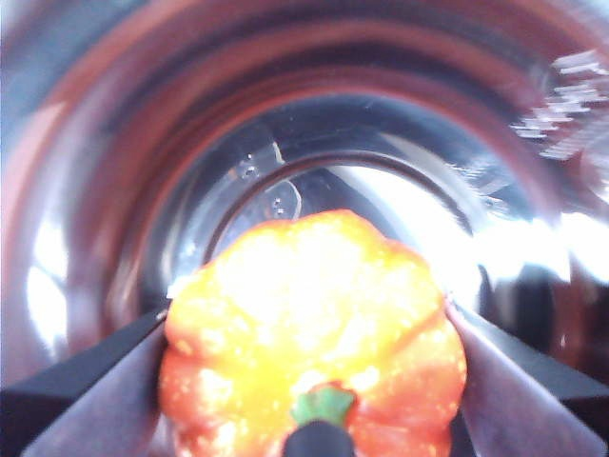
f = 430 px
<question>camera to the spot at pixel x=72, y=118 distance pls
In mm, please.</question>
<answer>138 millimeters.</answer>
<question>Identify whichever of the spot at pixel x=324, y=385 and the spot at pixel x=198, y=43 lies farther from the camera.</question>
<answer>The spot at pixel x=198, y=43.</answer>
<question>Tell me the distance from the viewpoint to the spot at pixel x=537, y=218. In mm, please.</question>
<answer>170 millimeters.</answer>
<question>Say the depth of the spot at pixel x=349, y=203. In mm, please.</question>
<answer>211 millimeters.</answer>
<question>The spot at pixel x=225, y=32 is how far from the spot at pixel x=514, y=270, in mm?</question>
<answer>147 millimeters.</answer>
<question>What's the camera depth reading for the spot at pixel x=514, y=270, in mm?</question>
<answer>183 millimeters.</answer>
